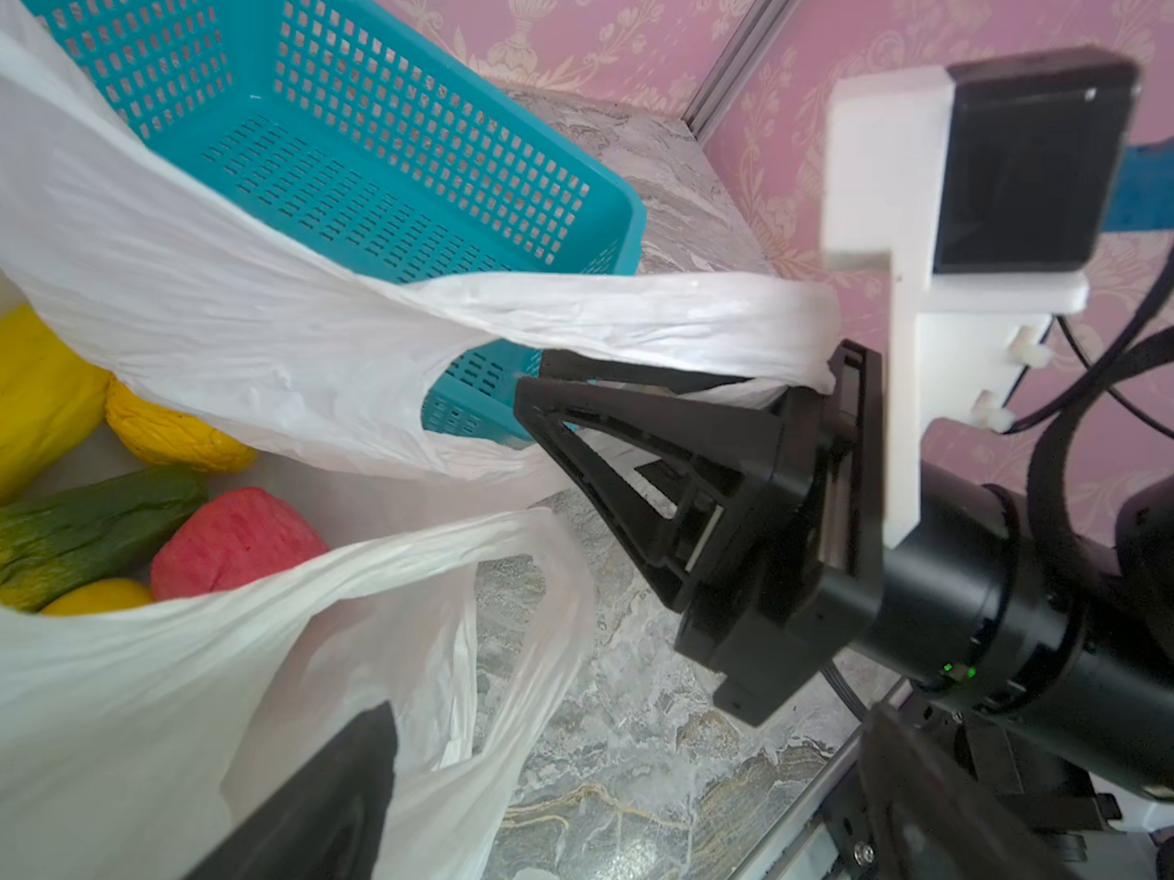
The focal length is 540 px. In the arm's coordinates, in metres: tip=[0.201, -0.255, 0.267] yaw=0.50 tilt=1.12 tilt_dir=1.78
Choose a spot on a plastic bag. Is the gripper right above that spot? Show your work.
Plastic bag: at (304, 355)
Going straight down, the gripper lands at: (375, 784)
Gap right in the image ~ -0.071 m
Gap up in the image ~ 0.087 m
Image right, in the arm's axes = (cos(yaw), sin(yaw)) = (cos(0.50), sin(0.50)) = (0.878, 0.479)
Image up, in the arm's axes = (-sin(yaw), cos(yaw)) = (-0.479, 0.878)
Move = gap right * image right + gap up * image up = -0.071 * (0.878, 0.479) + 0.087 * (-0.479, 0.878) = (-0.104, 0.042) m
Target = tip + move = (0.201, -0.255) + (-0.104, 0.042) = (0.097, -0.213) m
Length of the move = sqrt((-0.104)**2 + 0.042**2) = 0.112 m
Lined up (within 0.02 m)? 0.112 >= 0.02, so no
